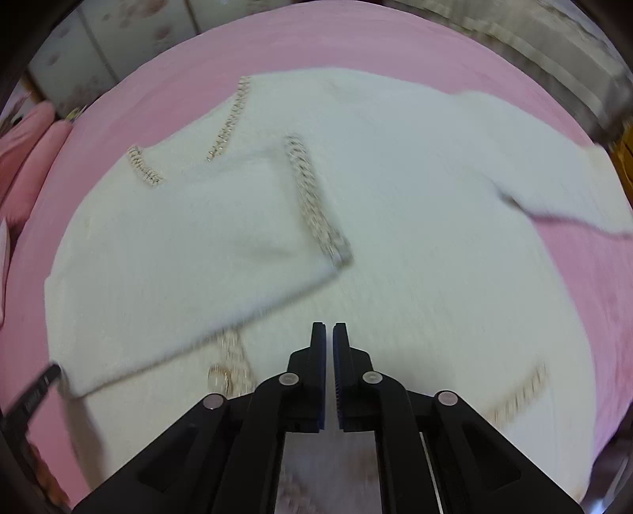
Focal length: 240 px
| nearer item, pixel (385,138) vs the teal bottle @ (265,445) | Teal bottle not found |
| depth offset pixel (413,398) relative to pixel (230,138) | -10.6 cm |
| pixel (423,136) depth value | 16.0 cm |
